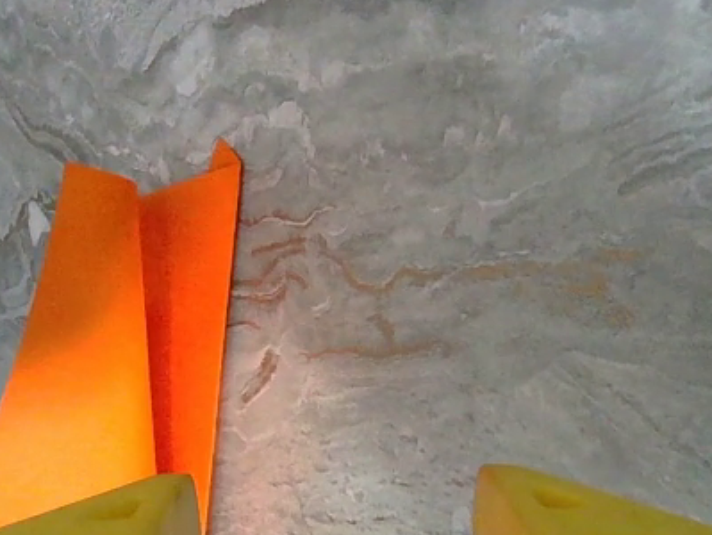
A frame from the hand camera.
the spot at (84,384) vs the spot at (441,323) farther	The spot at (84,384).
the spot at (150,302) camera depth	0.220m.
the spot at (678,47) distance from viewpoint	0.110m.
nearer the camera, the spot at (630,405) or the spot at (75,100)	The spot at (630,405).
distance from the spot at (630,405) to the spot at (150,302)	0.149m.
the spot at (439,40) distance from viewpoint	0.139m.
